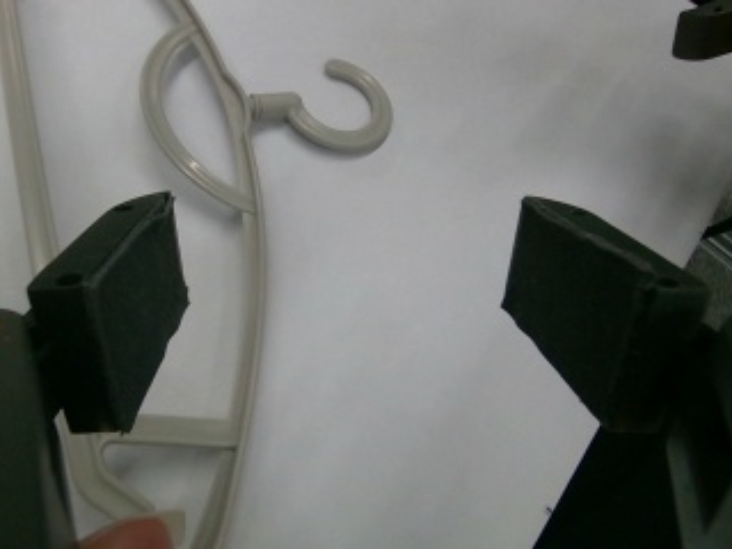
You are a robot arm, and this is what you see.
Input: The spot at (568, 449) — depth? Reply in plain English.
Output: Relative to the camera, the spot at (568, 449) sits at a depth of 9.2 inches.
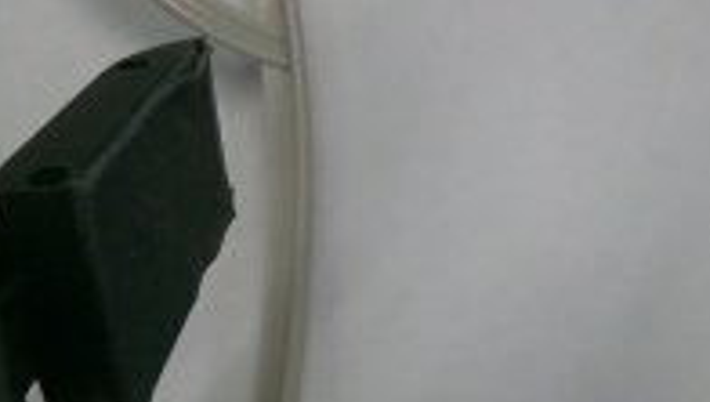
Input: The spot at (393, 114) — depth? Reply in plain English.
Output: Relative to the camera, the spot at (393, 114) sits at a depth of 7.2 inches.
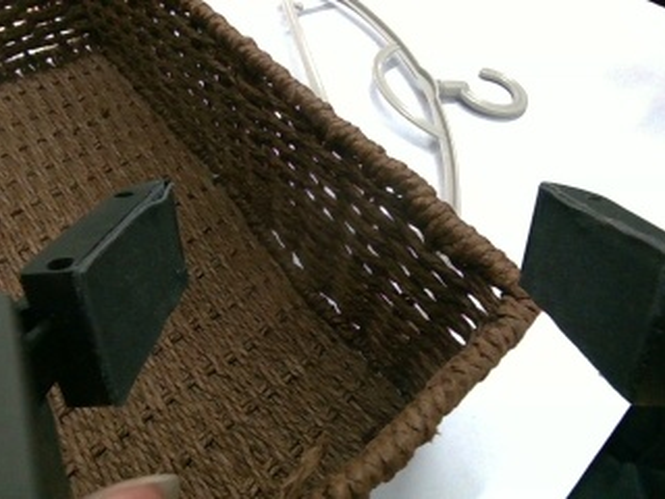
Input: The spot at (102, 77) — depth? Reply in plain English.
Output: Relative to the camera, the spot at (102, 77) sits at a depth of 13.2 inches.
